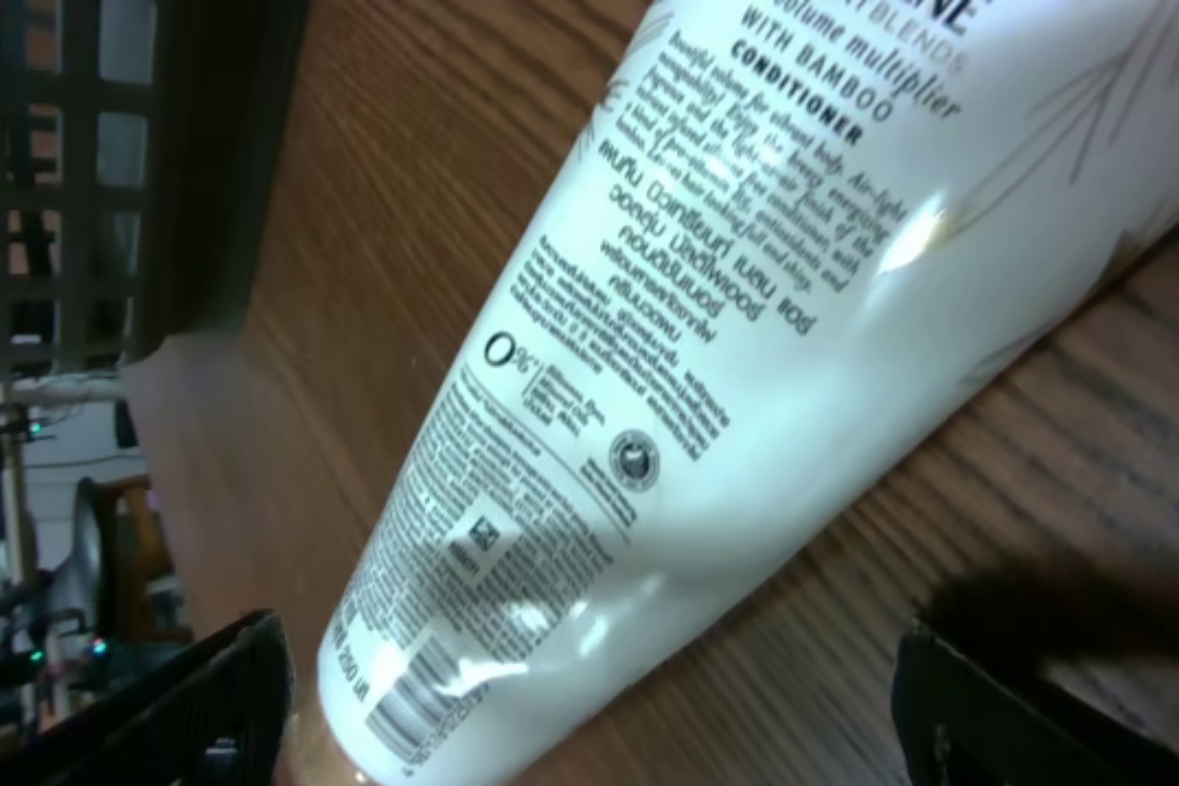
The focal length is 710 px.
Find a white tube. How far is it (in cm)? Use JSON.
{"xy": [866, 176], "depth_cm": 7.5}
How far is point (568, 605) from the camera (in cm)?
10.6
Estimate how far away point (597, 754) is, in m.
0.152
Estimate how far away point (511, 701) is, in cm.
11.5
